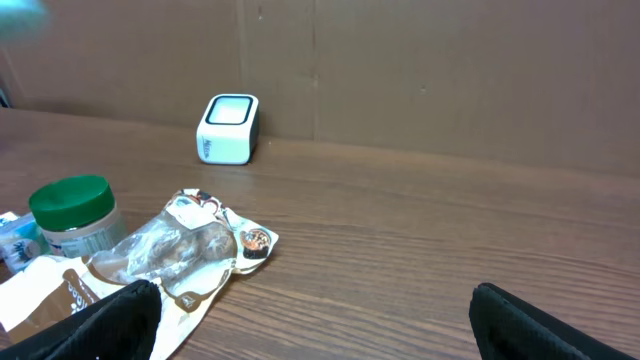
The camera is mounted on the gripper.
Q: Which is it in the photo: is the round green lid to the left or to the right of the packet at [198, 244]?
A: left
Q: Can you tell me whether moving the gripper 30 centimeters forward would bring its fingertips beyond the packet? Return a boolean.
A: true
